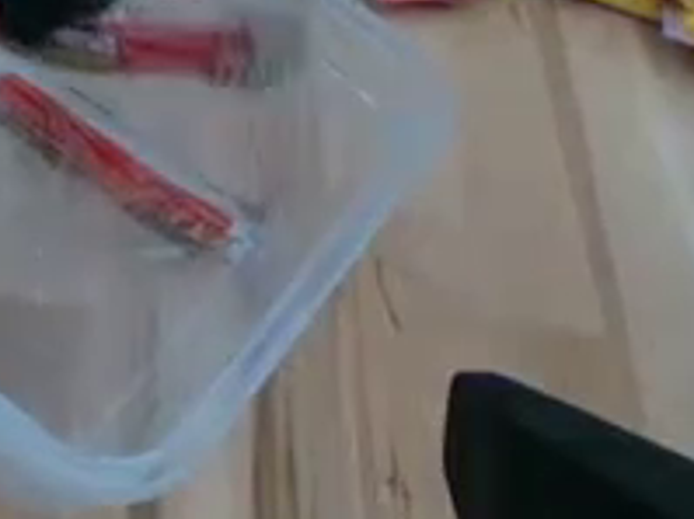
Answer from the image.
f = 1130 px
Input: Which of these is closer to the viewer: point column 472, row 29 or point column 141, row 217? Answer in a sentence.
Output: Point column 141, row 217 is in front.
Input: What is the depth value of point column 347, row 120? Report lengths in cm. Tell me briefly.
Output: 36 centimetres.
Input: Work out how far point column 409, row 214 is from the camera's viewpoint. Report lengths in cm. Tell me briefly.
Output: About 38 centimetres.
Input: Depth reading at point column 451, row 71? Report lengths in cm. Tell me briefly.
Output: About 43 centimetres.
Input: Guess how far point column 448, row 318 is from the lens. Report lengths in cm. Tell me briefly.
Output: About 36 centimetres.
